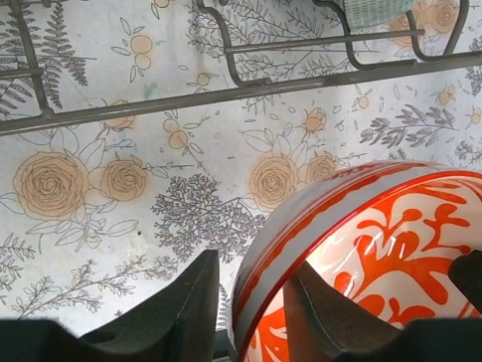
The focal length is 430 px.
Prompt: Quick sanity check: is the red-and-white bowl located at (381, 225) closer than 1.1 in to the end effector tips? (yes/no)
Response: No

